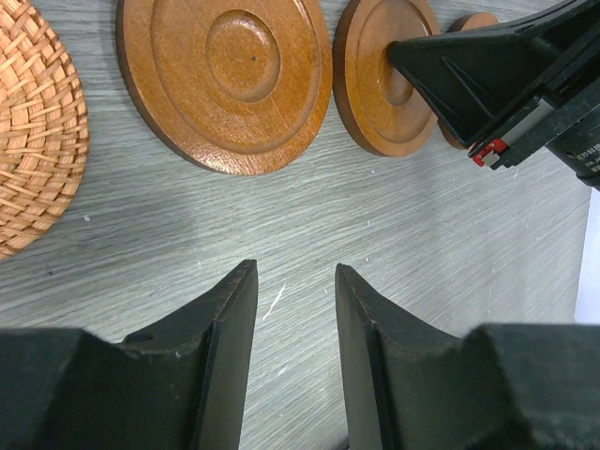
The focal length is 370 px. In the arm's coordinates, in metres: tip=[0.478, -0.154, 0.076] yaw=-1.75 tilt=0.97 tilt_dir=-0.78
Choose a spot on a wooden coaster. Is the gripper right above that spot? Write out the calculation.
Wooden coaster: pixel (228, 77)
Where the gripper would land: (227, 247)
Gap right in the picture: about -0.003 m
Gap up in the picture: about 0.083 m
Picture right, in the arm's axes = (cos(yaw), sin(yaw)) = (cos(-1.75), sin(-1.75)) = (-0.178, -0.984)
Picture up, in the arm's axes = (-sin(yaw), cos(yaw)) = (0.984, -0.178)
Move = gap right * picture right + gap up * picture up = -0.003 * (-0.178, -0.984) + 0.083 * (0.984, -0.178) = (0.082, -0.012) m
Goal = tip + move = (0.478, -0.154) + (0.082, -0.012) = (0.560, -0.166) m
Distance to move = sqrt(0.082^2 + (-0.012)^2) = 0.083 m
Lined up (within 0.02 m)? 0.083 >= 0.02, so no
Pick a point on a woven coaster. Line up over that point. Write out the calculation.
Woven coaster: pixel (44, 136)
Where the gripper would land: (227, 247)
Gap right in the picture: about -0.076 m
Gap up in the picture: about 0.050 m
Picture right, in the arm's axes = (cos(yaw), sin(yaw)) = (cos(-1.75), sin(-1.75)) = (-0.178, -0.984)
Picture up, in the arm's axes = (-sin(yaw), cos(yaw)) = (0.984, -0.178)
Move = gap right * picture right + gap up * picture up = -0.076 * (-0.178, -0.984) + 0.050 * (0.984, -0.178) = (0.063, 0.066) m
Goal = tip + move = (0.478, -0.154) + (0.063, 0.066) = (0.541, -0.088) m
Distance to move = sqrt(0.063^2 + 0.066^2) = 0.091 m
Lined up before the move (within 0.02 m)? 0.091 >= 0.02, so no
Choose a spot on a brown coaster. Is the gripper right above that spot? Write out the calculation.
Brown coaster: pixel (482, 19)
Where the gripper would land: (227, 247)
Gap right in the picture: about 0.218 m
Gap up in the picture: about 0.162 m
Picture right, in the arm's axes = (cos(yaw), sin(yaw)) = (cos(-1.75), sin(-1.75)) = (-0.178, -0.984)
Picture up, in the arm's axes = (-sin(yaw), cos(yaw)) = (0.984, -0.178)
Move = gap right * picture right + gap up * picture up = 0.218 * (-0.178, -0.984) + 0.162 * (0.984, -0.178) = (0.121, -0.243) m
Goal = tip + move = (0.478, -0.154) + (0.121, -0.243) = (0.599, -0.397) m
Distance to move = sqrt(0.121^2 + (-0.243)^2) = 0.271 m
Lined up (within 0.02 m)? 0.271 >= 0.02, so no
